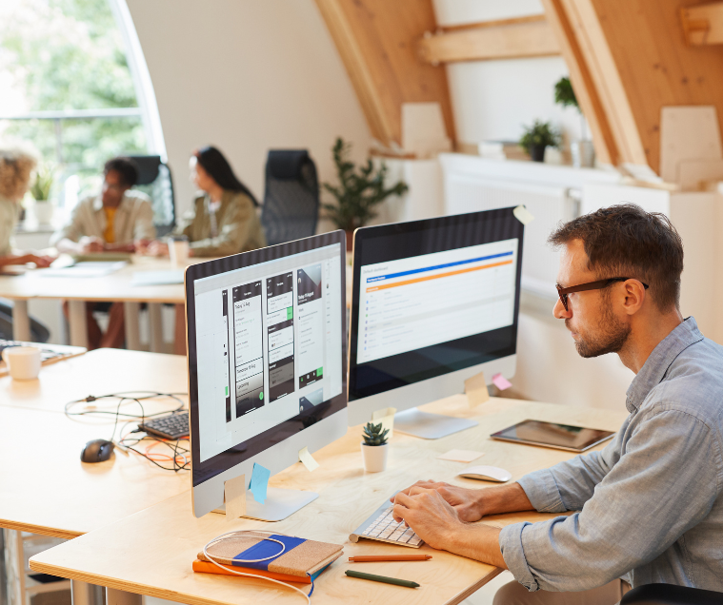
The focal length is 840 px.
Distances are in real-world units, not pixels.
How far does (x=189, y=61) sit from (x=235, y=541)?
16.3ft

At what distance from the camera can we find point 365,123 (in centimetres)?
655

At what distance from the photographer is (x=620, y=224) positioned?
4.70 feet

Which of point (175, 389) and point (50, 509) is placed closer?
point (50, 509)

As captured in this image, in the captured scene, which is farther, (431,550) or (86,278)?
(86,278)

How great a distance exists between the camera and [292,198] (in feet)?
16.2

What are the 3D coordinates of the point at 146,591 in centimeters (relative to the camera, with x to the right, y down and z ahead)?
(-34, 45, 131)

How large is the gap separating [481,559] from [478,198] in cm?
412

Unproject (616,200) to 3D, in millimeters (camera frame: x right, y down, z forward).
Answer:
(1166, -468, 3827)

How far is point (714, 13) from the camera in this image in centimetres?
323

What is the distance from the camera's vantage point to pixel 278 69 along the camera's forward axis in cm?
615

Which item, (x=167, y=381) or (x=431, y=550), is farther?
(x=167, y=381)

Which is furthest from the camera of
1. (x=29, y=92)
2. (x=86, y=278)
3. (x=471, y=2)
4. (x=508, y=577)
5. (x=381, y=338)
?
(x=29, y=92)

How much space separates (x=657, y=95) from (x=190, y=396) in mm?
2834

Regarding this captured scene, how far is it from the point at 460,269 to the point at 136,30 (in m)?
4.35

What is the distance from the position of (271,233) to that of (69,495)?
3.41 m

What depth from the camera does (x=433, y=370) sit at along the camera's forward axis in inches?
81.3

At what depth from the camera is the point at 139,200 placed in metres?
4.80

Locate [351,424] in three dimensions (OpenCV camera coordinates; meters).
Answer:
(-0.02, 0.28, 1.90)

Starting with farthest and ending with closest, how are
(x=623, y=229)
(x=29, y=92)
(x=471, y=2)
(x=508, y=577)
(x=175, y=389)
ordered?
1. (x=29, y=92)
2. (x=471, y=2)
3. (x=508, y=577)
4. (x=175, y=389)
5. (x=623, y=229)

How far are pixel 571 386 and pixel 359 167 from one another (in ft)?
9.07

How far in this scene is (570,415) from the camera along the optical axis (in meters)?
2.21

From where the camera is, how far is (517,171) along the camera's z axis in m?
4.84
